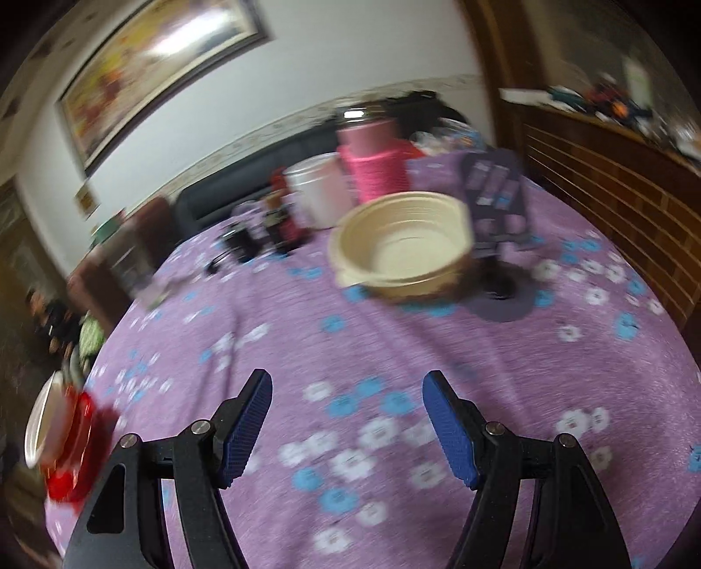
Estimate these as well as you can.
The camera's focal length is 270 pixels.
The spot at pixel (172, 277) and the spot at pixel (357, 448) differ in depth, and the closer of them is the spot at pixel (357, 448).
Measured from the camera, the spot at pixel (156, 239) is 1402 mm away.
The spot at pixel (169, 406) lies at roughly 242 mm from the camera.
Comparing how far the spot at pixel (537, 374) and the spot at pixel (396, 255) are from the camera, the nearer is the spot at pixel (537, 374).
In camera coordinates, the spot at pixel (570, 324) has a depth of 170 mm.
